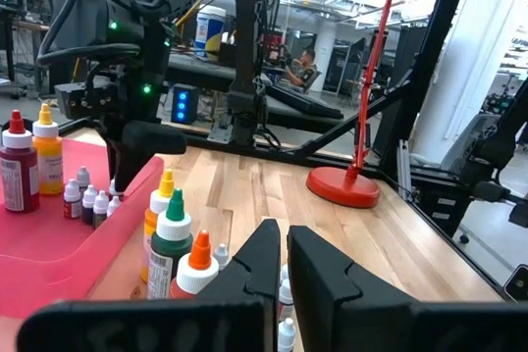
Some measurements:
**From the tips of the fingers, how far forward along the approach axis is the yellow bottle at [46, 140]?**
Approx. 30.4 cm

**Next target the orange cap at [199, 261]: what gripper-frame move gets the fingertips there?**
Left: 4.9 cm, down: 6.8 cm, forward: 8.4 cm

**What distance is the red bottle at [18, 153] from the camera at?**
Approx. 36.7 cm

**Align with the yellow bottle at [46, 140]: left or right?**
Left

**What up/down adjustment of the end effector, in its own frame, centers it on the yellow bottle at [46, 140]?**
Down: 3.7 cm

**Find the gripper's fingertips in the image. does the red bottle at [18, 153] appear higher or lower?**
Higher

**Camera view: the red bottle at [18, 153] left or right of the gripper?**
Left

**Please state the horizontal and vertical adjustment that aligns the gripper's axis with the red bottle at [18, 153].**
Left: 29.1 cm, down: 4.1 cm

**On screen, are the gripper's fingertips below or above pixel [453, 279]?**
Above

